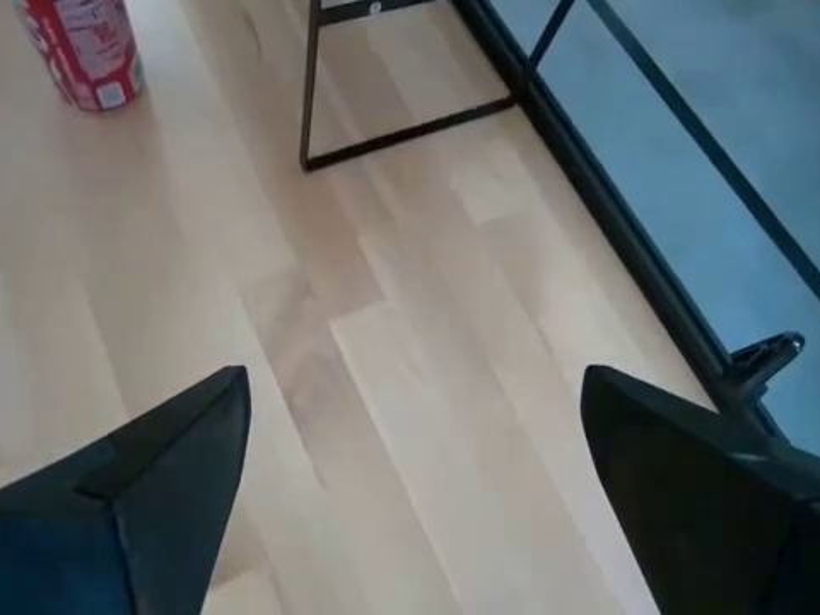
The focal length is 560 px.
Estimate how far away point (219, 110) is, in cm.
43.8
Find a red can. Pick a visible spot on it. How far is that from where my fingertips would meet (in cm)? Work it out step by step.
Where the fingertips would meet: pixel (422, 404), depth: about 10.9 cm
Red can: pixel (81, 28), depth: about 34.7 cm
Ahead = object depth - fingertip depth = 34.7 - 10.9 = 23.8 cm
Right of the fingertips: about -19.1 cm
Down from the fingertips: about -19.5 cm
Distance = sqrt(ahead^2 + right^2 + down^2) = sqrt(23.8^2 + (-19.1)^2 + (-19.5)^2) = 36.2 cm
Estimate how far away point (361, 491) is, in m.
0.35
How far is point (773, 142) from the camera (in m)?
1.71
